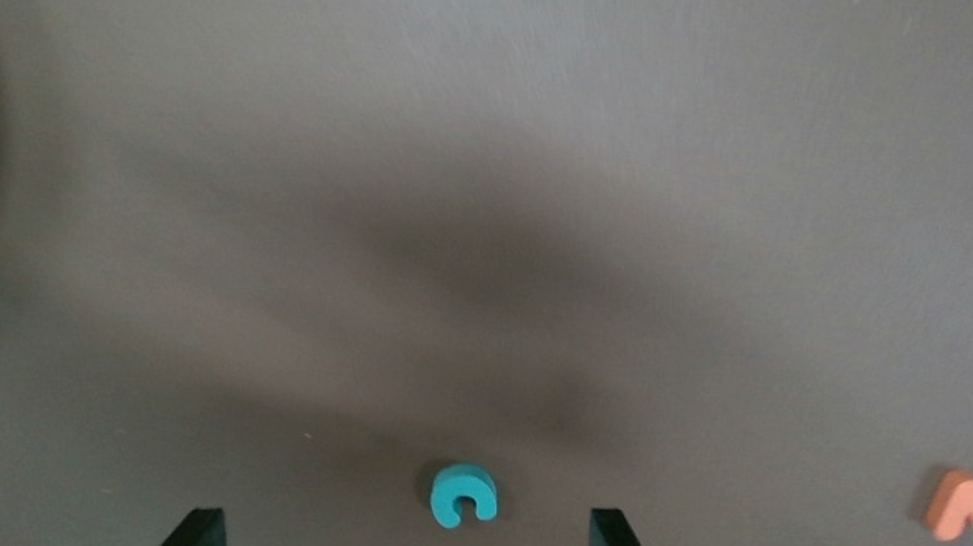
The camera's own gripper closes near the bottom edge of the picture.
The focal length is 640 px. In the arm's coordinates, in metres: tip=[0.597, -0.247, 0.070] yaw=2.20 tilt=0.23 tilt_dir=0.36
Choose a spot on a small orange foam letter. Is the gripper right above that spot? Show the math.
Small orange foam letter: at (949, 513)
Spot straight below the gripper: (433, 384)
Offset right in the picture ~ 0.191 m
Offset up in the picture ~ -0.049 m
Picture right, in the arm's axes = (cos(yaw), sin(yaw)) = (cos(2.20), sin(2.20)) = (-0.589, 0.808)
Picture up, in the arm's axes = (-sin(yaw), cos(yaw)) = (-0.808, -0.589)
Move = offset right * picture right + offset up * picture up = 0.191 * (-0.589, 0.808) + (-0.049) * (-0.808, -0.589) = (-0.073, 0.183) m
Goal = tip + move = (0.597, -0.247) + (-0.073, 0.183) = (0.524, -0.064) m
Distance to move = sqrt((-0.073)**2 + 0.183**2) = 0.197 m
Lined up (within 0.02 m)? 0.197 >= 0.02, so no
